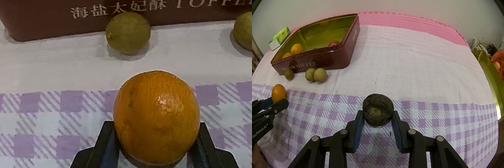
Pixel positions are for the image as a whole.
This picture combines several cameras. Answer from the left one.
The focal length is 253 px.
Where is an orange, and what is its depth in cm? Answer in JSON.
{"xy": [156, 114], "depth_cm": 9.6}
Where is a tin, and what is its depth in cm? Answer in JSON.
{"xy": [152, 5], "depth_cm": 14.8}
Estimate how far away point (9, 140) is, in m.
0.12
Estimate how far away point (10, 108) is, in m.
0.13
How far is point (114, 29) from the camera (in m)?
0.14
